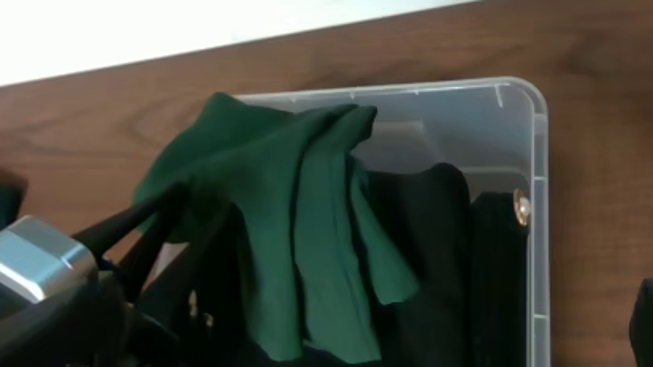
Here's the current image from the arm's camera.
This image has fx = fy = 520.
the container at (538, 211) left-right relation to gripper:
right
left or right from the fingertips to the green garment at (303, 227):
left
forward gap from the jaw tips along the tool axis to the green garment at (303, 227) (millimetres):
182
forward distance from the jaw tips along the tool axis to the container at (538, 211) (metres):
0.189
